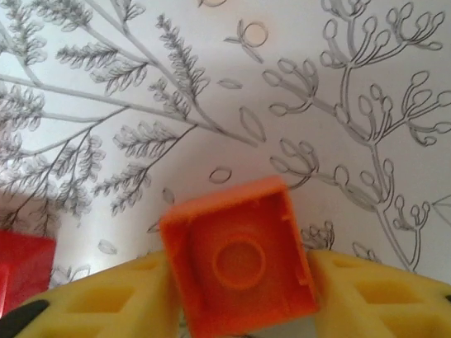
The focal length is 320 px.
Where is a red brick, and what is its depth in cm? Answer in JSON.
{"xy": [3, 276], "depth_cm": 7.7}
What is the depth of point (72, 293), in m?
0.066
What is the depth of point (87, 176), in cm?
9.4
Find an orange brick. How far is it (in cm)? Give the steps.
Pixel: (237, 260)
Edge pixels: (175, 278), (301, 243)
Apparent size = √((301 - 175)² + (278 - 243)²) = 131 px
Actual size ≈ 3.3 cm
Depth = focal length · actual size / apparent size = 320 · 3.3 / 131 = 8.1 cm
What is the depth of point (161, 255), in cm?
8.5
